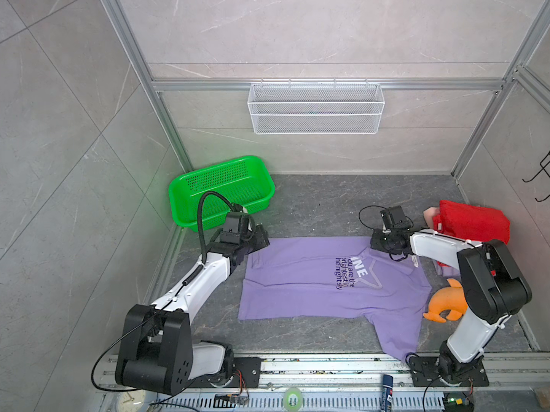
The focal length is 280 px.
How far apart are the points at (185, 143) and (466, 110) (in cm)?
110.1
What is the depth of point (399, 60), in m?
0.890
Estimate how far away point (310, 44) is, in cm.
84.6
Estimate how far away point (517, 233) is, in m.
0.916
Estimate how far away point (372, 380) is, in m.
0.742
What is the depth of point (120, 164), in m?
0.815
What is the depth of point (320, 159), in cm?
120.5
